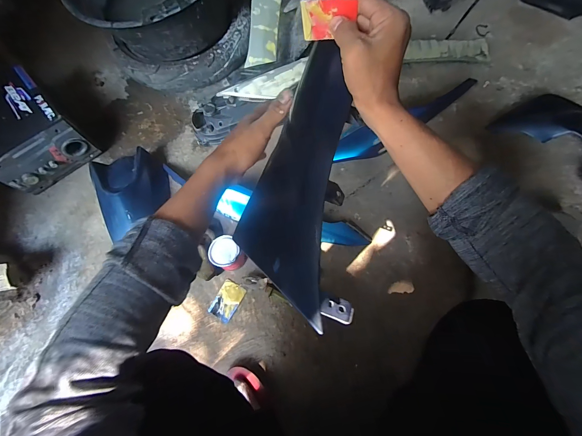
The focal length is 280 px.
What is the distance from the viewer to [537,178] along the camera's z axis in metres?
0.714

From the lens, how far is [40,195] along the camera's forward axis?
77.8cm

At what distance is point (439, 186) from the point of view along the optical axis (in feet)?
0.939

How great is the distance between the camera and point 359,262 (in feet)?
2.214

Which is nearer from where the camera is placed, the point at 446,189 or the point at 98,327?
the point at 98,327

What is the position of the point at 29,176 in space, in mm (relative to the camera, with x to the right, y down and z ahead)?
(-667, -105, 708)

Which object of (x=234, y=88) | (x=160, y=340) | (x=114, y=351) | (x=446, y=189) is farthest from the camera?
(x=234, y=88)

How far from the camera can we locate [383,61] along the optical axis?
0.275 metres

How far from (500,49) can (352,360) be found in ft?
3.296

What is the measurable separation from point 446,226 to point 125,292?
0.310 meters

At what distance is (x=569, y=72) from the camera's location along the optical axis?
2.680 feet

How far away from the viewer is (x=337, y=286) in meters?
0.661

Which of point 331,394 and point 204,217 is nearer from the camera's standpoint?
point 204,217

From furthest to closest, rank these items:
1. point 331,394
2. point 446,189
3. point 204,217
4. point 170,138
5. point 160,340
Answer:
point 170,138, point 160,340, point 331,394, point 204,217, point 446,189

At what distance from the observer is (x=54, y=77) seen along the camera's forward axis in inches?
35.11

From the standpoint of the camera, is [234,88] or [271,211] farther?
[234,88]

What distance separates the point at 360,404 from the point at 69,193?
90.9 centimetres

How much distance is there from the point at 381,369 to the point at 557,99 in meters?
0.804

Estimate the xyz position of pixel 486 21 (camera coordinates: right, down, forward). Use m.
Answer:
(0.619, -0.624, 0.878)

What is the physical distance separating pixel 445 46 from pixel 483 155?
1.200 ft

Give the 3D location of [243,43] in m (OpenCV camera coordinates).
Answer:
(-0.145, -0.534, 0.848)

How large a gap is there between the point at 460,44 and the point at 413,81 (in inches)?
6.97

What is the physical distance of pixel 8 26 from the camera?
102.6cm
